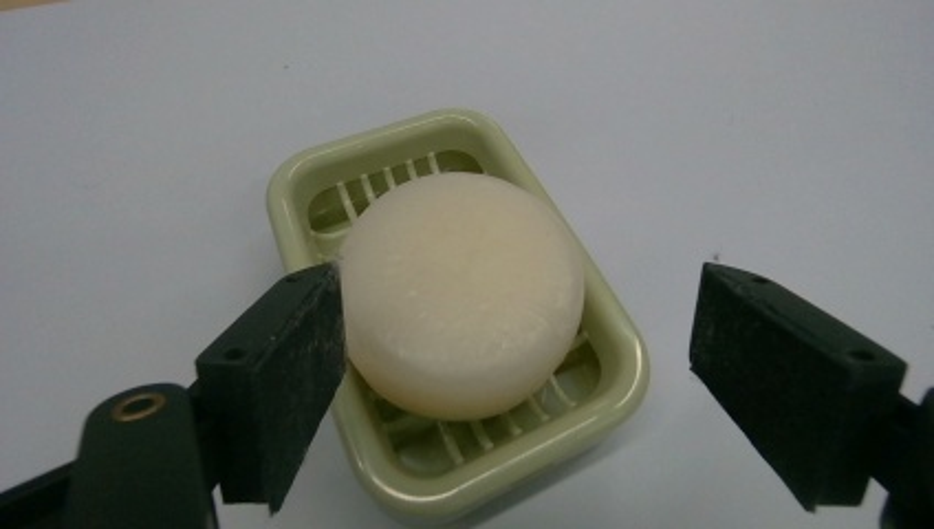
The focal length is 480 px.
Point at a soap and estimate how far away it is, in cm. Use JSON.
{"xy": [461, 263], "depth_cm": 12.9}
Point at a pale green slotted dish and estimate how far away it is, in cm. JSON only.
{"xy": [335, 177], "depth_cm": 16.6}
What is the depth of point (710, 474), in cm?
14.4
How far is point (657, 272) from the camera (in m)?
0.179
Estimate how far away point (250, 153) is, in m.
0.201
